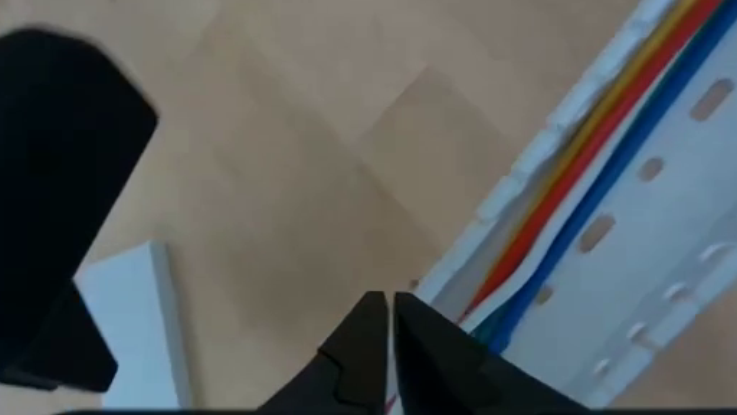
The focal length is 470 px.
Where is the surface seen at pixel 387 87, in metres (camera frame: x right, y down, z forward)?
(0.007, -0.046, 0.183)

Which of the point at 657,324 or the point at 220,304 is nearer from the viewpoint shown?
the point at 657,324

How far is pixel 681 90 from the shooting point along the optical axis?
5.70 inches

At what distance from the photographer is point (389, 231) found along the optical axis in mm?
177

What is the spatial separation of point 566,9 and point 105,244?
0.233m

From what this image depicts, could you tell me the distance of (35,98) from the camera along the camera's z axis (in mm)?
67

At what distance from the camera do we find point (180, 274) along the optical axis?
0.710ft

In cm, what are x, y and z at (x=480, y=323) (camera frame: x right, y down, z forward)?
(3.8, 4.0, 15.9)

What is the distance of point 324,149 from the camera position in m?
0.192

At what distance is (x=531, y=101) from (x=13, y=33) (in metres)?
0.143

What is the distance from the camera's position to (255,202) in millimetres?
203

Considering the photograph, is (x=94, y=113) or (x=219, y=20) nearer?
(x=94, y=113)

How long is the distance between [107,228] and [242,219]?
0.088 meters

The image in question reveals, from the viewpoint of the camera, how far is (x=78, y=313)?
141 millimetres

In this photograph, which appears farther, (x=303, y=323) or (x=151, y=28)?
(x=151, y=28)

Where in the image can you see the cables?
(566,156)

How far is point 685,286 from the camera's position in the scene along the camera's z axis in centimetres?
13.8

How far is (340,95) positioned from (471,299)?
0.095 m
